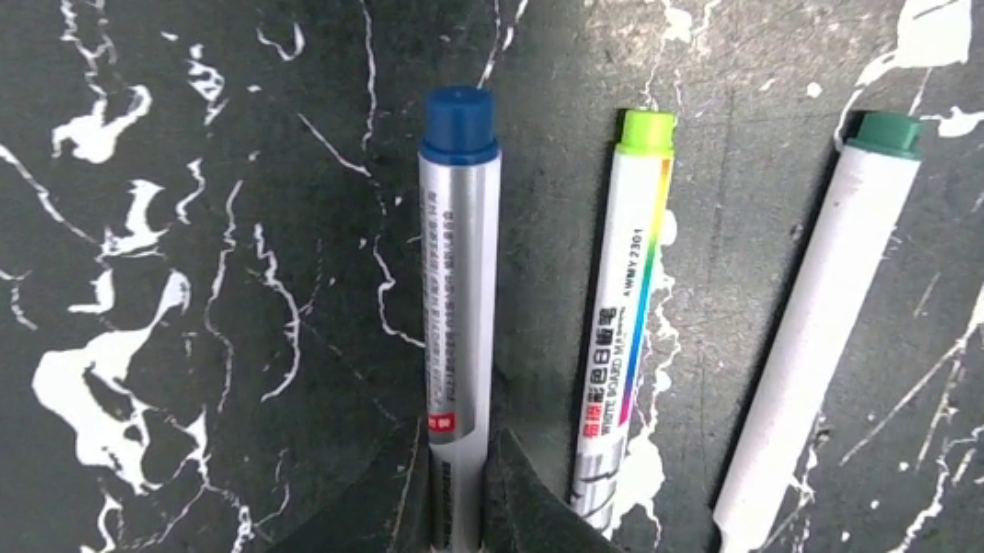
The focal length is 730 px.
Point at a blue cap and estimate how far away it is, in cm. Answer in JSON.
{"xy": [458, 111], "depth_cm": 9.2}
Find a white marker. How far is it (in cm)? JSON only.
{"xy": [876, 173], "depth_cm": 12.7}
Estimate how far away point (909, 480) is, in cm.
16.3
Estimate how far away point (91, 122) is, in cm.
14.0
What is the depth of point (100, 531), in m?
0.180
